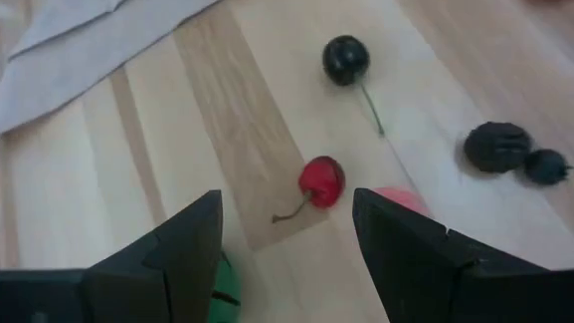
(1) I'm teleoperating. How do I nudge the gripper in its own frame to get to the dark berry at (498,143)?
Solution: Right by 9.2 cm, then up by 0.9 cm, then forward by 3.1 cm.
(2) For the next grasp on the small red cherry at (321,178), shift left or shift right?
Solution: Right.
(3) Suppose you drive the end effector forward by 2 cm. Would you still come up short of the small red cherry at (321,178)? Yes or no?
Solution: Yes.
